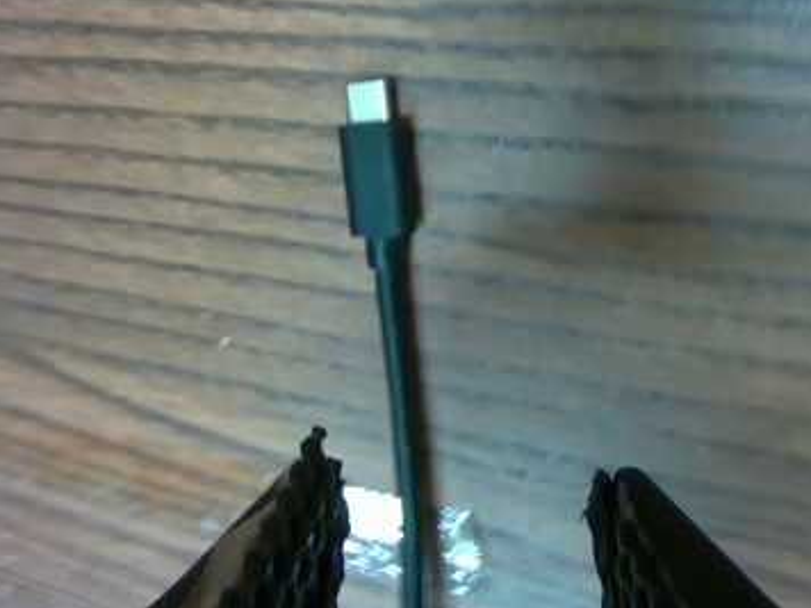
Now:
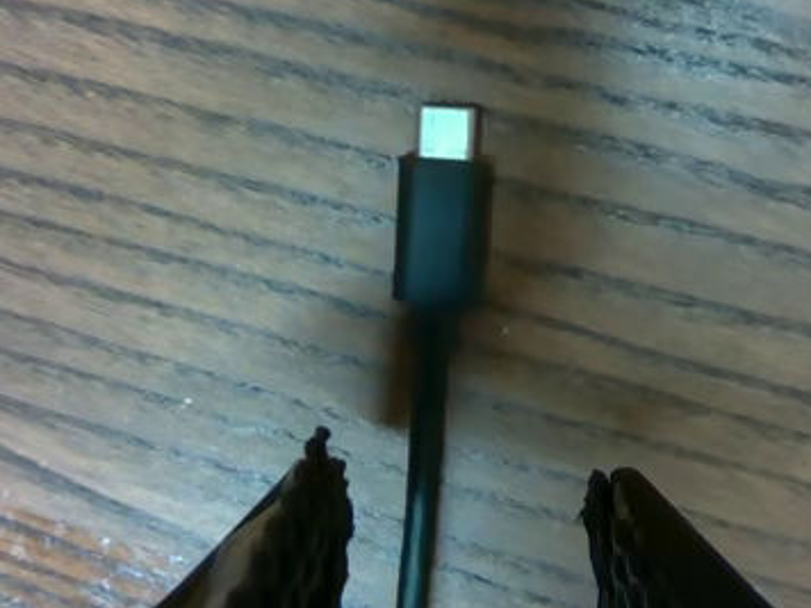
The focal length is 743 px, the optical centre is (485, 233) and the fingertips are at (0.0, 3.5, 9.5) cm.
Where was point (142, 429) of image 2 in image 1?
[198, 366]
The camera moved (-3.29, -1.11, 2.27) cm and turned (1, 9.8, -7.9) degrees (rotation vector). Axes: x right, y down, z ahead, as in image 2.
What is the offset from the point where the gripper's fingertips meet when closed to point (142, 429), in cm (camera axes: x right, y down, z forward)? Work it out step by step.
Same point in image 1: (198, 366)
Lens distortion: small
With the camera's turn undone = (198, 366) rotated by (-1, -9.8, 7.9) degrees = (20, 338)
Parallax in x = 20 − 142 = -122 px
Pixels from centre = 20 − 485 = -465 px
Depth = (focal length × move right − pixels from centre × move ahead) / parallax = (743 × (-3.29) − (-465) × 2.27) / (-122) = (-2444.47 − (-1055.55)) / (-122) = -1388.92 / (-122) = 11.4 cm
Right of the camera = (x − centre x) × depth / focal length = (142 − 485) × 11.4 / 743 = -5.3 cm
Down from the camera = (y − centre y) × depth / focal length = (429 − 233) × 11.4 / 743 = 3.0 cm
Offset = (right, down, depth) − fingertips = (-5.3, 3.0, 11.4) − (0.0, 3.5, 9.5) = (-5.3, -0.5, 1.9) cm
Between the fingers? no
